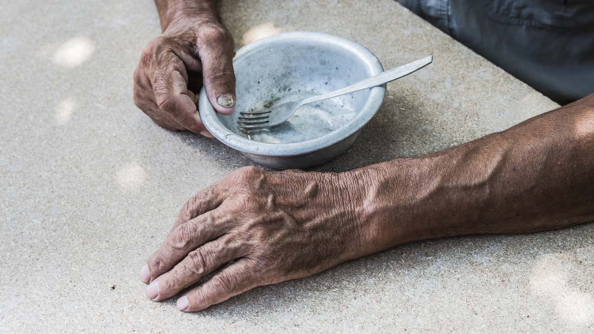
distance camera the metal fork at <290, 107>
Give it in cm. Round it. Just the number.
45
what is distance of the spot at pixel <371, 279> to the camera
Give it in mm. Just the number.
364
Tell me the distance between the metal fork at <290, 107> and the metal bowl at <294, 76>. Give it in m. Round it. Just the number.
0.04
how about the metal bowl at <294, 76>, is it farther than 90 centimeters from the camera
no
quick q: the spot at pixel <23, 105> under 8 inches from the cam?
no
